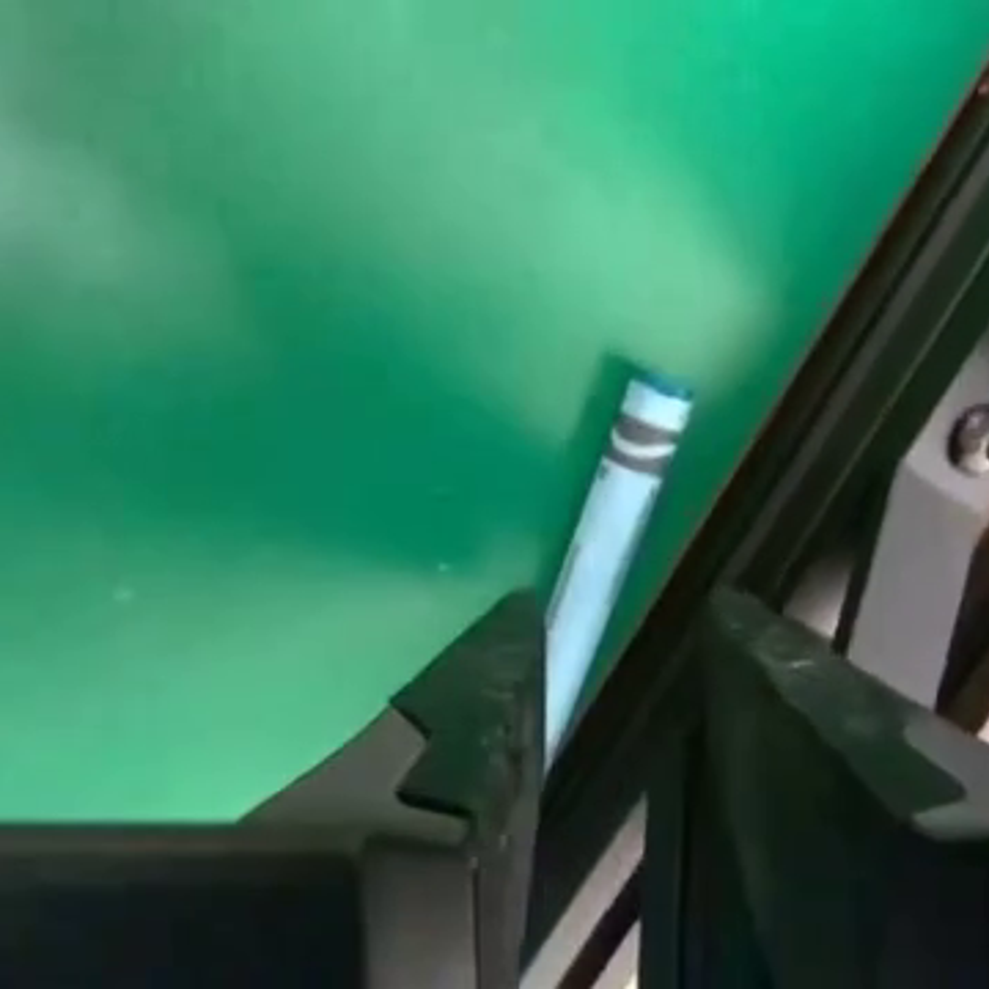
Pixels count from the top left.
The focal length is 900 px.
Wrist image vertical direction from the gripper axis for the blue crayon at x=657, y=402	up
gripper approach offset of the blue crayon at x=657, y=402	0.020 metres
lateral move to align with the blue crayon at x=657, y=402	0.003 metres to the right
